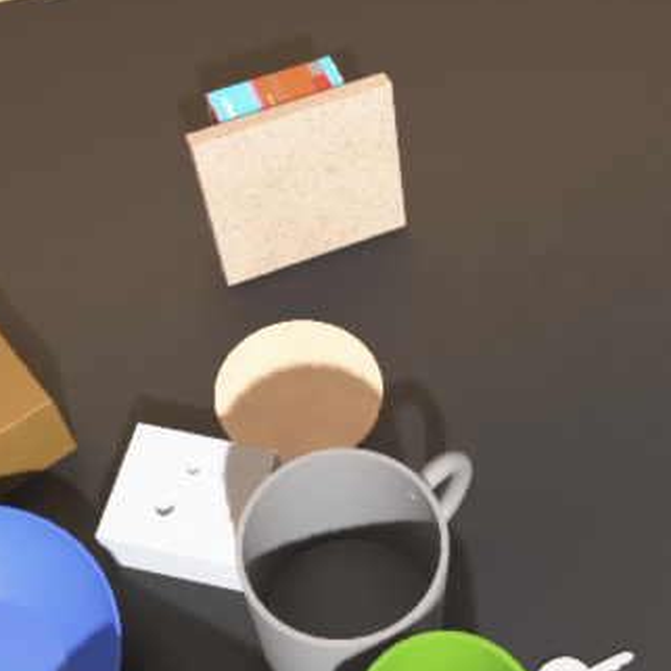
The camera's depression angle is 57 degrees.
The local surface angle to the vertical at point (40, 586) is 51 degrees.
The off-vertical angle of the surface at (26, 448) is 0 degrees.
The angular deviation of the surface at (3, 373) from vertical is 90 degrees.
